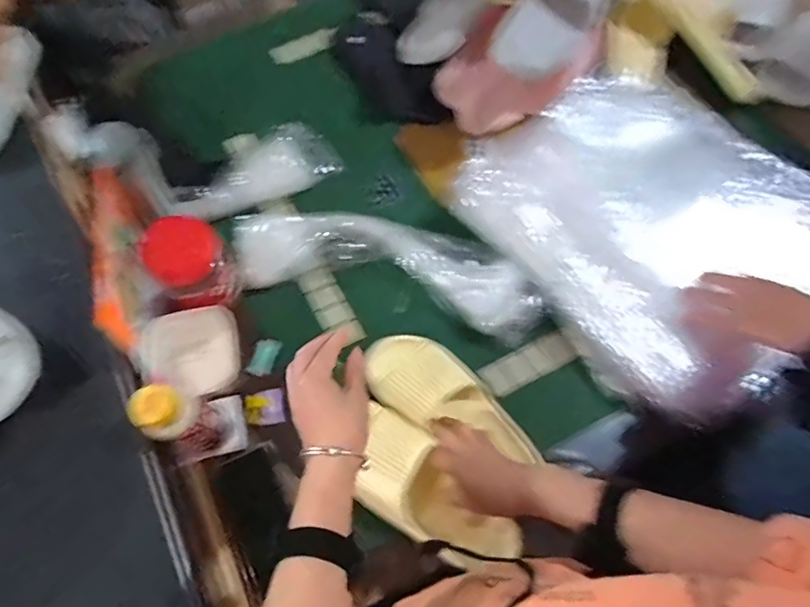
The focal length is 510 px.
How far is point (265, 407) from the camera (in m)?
0.65
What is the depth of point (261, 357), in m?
0.68
